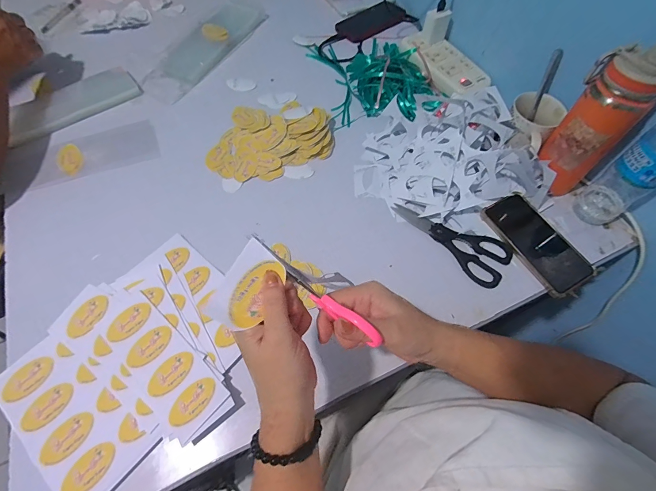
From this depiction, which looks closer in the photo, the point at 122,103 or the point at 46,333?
the point at 46,333

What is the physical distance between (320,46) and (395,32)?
18.9cm

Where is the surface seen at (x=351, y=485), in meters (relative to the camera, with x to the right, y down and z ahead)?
(0.020, 0.207, 0.288)

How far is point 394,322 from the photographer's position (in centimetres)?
28.6

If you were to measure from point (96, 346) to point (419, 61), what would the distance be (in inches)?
30.62

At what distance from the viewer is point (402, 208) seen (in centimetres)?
54.7

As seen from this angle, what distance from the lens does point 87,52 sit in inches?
30.94

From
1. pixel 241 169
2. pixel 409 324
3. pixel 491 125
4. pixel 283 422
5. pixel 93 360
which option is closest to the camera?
pixel 283 422

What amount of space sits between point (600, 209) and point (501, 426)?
0.483 meters

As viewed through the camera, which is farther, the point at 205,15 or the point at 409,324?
the point at 205,15

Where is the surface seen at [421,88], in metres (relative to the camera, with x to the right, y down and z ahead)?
(0.188, -0.315, 0.666)

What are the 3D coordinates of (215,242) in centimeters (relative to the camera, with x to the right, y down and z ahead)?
(-17.9, -0.5, 52.9)

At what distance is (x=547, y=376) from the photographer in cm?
31.8

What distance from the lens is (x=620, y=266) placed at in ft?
1.934

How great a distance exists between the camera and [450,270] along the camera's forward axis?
0.503 m

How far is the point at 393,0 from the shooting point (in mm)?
868

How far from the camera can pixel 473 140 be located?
53.6 centimetres

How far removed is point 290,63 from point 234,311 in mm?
673

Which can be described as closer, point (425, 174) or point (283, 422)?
point (283, 422)

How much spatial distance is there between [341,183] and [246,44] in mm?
466

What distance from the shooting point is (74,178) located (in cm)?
60.0

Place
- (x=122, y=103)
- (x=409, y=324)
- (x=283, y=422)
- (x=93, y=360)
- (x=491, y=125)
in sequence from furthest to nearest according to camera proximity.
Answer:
(x=122, y=103) > (x=491, y=125) > (x=93, y=360) > (x=409, y=324) > (x=283, y=422)

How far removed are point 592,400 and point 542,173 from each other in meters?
0.340
